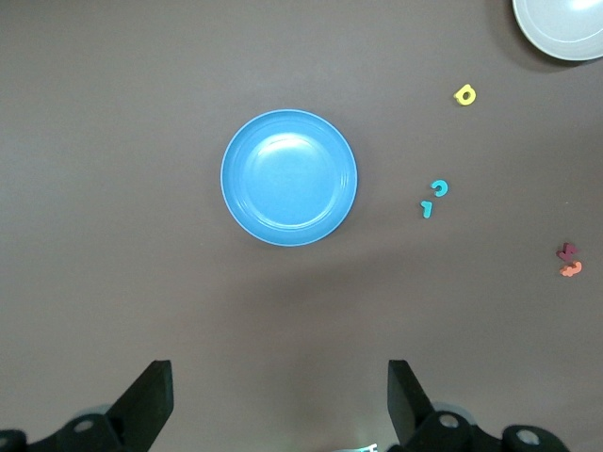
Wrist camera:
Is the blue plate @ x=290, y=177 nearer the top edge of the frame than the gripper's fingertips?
Yes.
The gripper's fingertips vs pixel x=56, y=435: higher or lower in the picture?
Higher.
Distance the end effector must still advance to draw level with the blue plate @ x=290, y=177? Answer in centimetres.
Approximately 39.3 cm.
